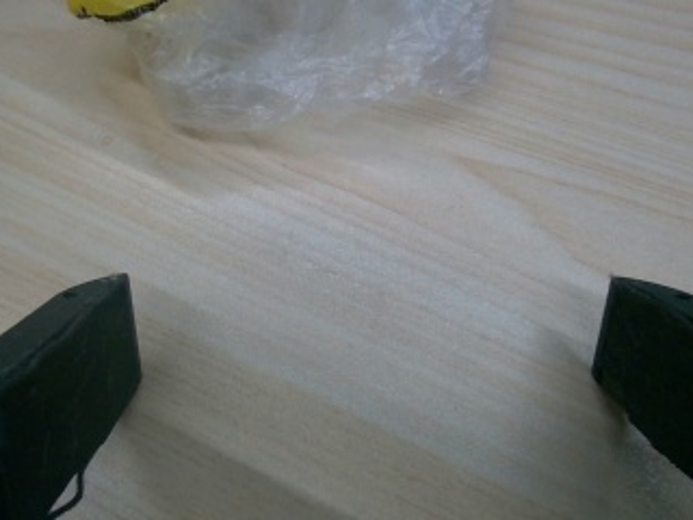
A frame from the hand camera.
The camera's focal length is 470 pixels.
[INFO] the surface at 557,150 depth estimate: 126 millimeters
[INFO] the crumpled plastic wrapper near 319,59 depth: 133 millimeters
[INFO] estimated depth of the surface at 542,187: 120 millimeters
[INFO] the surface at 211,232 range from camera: 110 millimeters
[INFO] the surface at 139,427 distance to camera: 89 millimeters
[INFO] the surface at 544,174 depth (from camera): 122 millimeters
